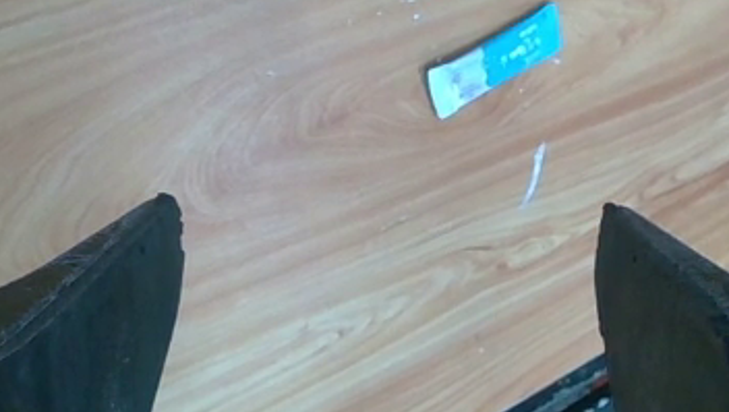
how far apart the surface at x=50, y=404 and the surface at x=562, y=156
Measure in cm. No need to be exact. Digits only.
37

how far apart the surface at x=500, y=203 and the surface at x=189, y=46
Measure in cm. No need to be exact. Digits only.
17

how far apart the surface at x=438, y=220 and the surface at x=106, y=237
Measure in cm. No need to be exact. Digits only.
29

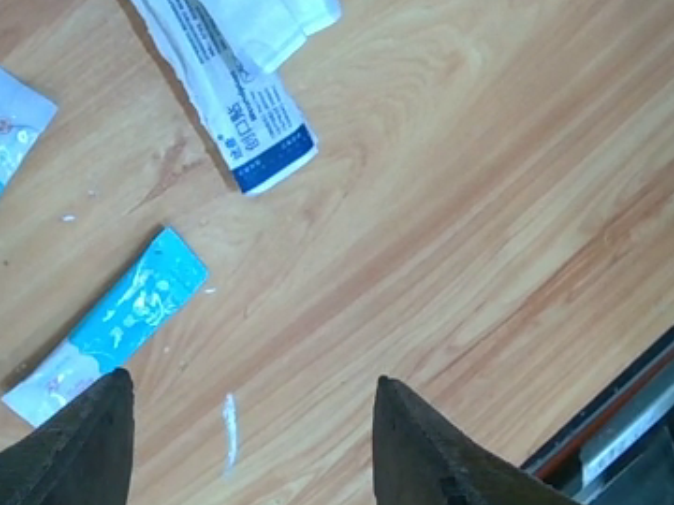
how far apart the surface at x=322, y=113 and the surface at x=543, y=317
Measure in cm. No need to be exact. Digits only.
14

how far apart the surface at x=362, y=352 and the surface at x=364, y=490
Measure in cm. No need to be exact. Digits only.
6

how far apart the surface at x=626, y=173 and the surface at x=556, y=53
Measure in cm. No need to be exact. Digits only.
6

